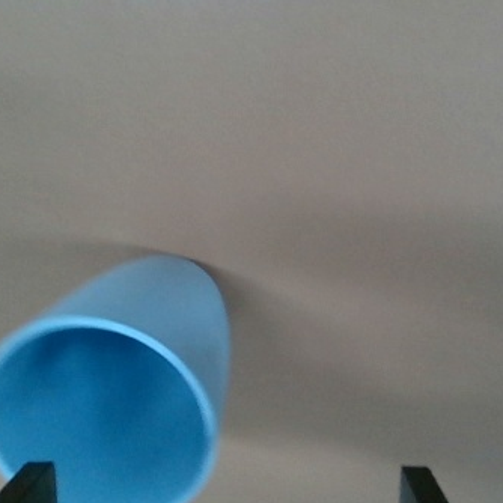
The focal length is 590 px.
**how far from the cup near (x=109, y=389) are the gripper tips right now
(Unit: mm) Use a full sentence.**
Distance from the claw tips to the cup near (x=109, y=389) is estimated at 104 mm.

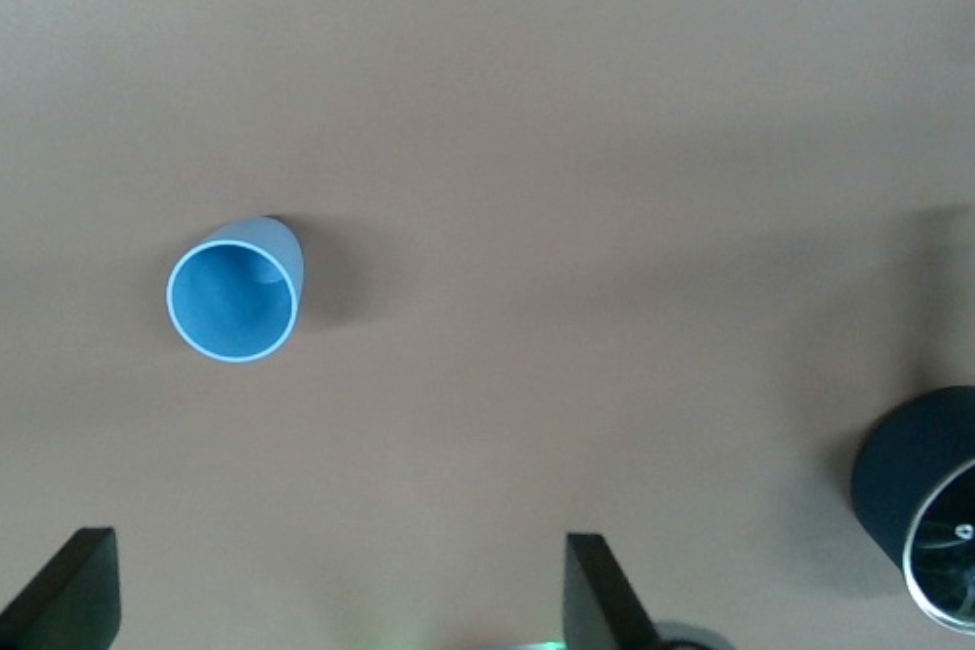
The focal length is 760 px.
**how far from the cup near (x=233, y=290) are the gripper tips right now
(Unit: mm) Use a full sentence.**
Distance from the claw tips to the cup near (x=233, y=290) is estimated at 381 mm.

